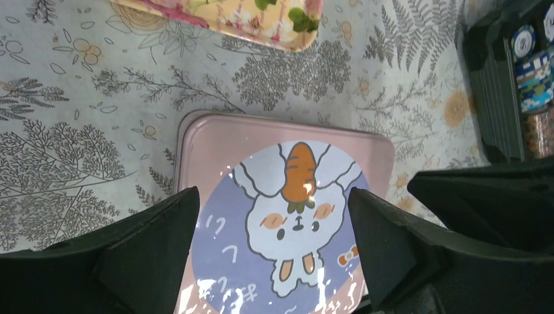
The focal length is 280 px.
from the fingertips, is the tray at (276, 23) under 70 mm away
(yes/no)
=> No
